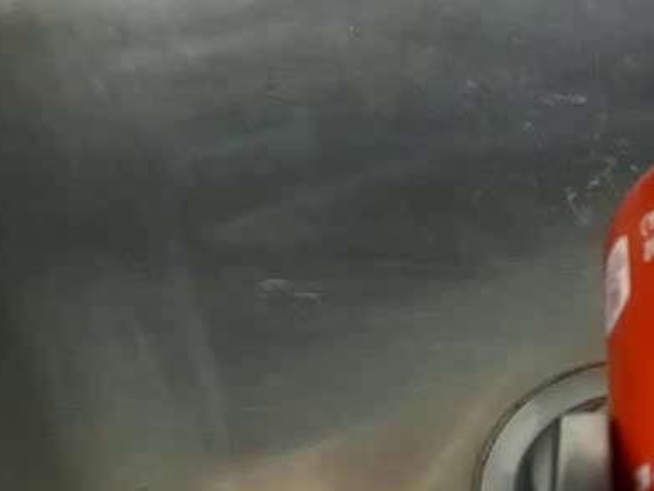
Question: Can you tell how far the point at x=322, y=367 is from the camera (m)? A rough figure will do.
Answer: 0.39 m.

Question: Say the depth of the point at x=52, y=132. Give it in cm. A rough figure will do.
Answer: 37 cm.

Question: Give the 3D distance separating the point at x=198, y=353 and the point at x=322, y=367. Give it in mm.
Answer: 38 mm.

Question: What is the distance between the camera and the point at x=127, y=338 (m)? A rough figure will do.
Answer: 0.39 m.

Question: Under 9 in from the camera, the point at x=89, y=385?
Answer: No.

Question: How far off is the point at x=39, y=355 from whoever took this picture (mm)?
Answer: 384 mm.

